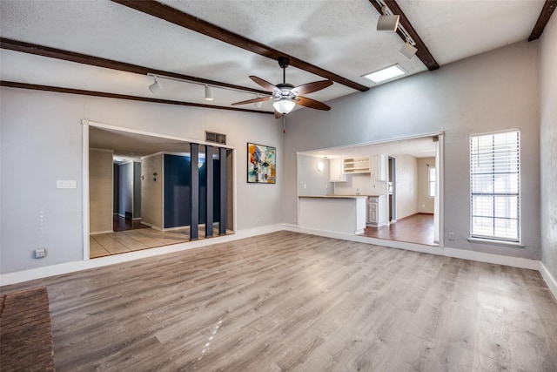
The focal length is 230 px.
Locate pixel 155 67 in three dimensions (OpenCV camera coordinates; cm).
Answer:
(-171, -164, 322)

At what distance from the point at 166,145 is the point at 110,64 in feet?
8.38

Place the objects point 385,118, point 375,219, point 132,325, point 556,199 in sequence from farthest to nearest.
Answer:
point 375,219
point 385,118
point 556,199
point 132,325

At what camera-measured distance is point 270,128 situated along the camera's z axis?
643cm

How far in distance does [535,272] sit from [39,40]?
671 centimetres

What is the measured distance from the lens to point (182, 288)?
289 cm

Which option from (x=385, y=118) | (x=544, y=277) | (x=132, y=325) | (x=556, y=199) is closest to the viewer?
(x=132, y=325)

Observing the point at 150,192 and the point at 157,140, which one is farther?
the point at 150,192

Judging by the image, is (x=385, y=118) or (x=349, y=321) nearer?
(x=349, y=321)

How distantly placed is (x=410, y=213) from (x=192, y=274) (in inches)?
355

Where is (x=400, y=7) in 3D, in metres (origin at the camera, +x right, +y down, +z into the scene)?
(1.38, -2.01, 2.62)

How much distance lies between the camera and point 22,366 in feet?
3.33

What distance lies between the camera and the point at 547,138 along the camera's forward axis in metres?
2.88

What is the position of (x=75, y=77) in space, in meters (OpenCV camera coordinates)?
(-2.78, -1.48, 3.18)

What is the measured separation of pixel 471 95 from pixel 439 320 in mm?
3693

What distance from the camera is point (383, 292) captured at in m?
2.73

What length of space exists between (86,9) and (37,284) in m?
3.37

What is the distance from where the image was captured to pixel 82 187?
11.9 ft

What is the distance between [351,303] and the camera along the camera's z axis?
2479 mm

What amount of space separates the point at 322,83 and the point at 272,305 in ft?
9.07

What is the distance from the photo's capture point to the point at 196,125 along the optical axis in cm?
498

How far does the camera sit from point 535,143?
3361 millimetres

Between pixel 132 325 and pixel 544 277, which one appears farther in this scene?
pixel 544 277
